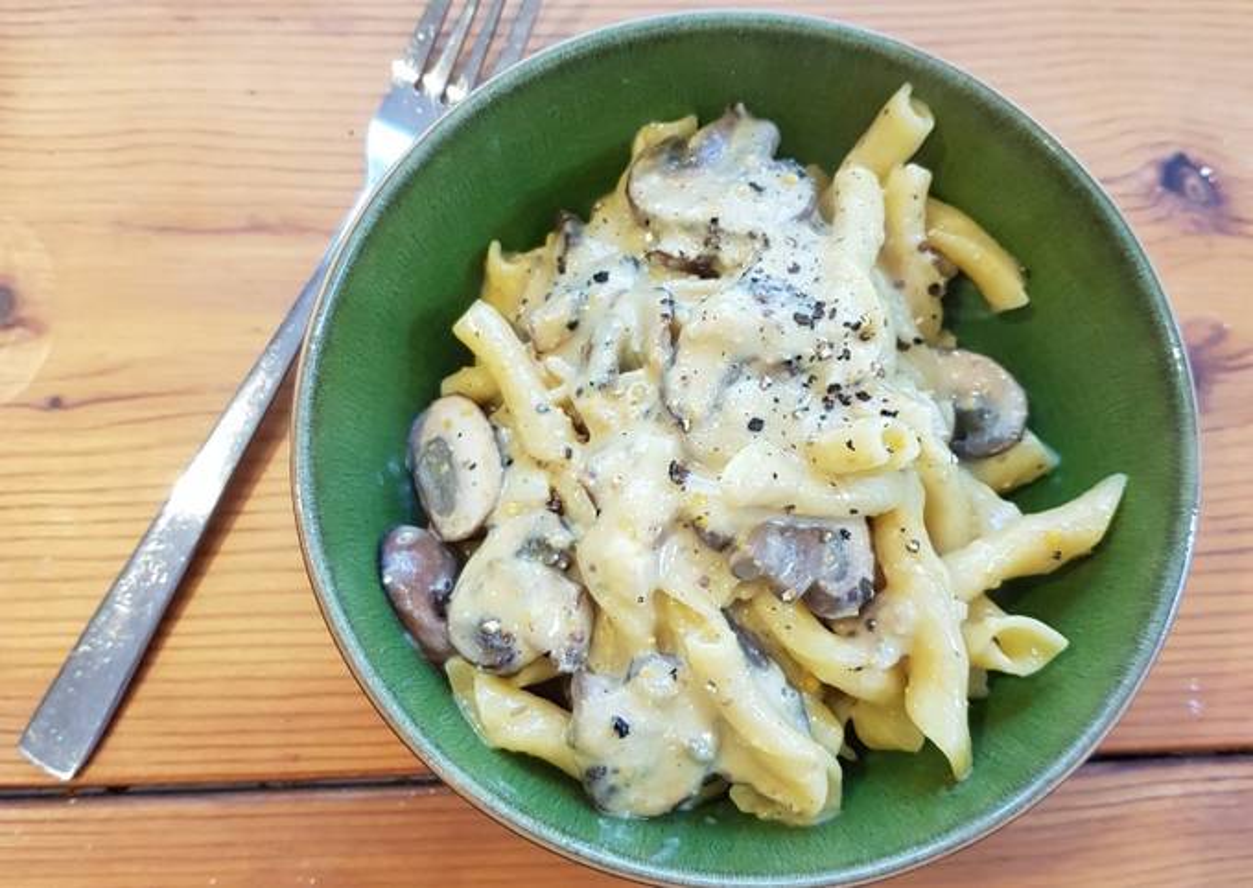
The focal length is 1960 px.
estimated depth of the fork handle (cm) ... 42
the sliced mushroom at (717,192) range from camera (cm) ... 40
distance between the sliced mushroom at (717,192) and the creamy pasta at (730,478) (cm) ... 7
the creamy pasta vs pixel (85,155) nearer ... creamy pasta
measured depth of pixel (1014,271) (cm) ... 41
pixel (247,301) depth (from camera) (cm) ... 44
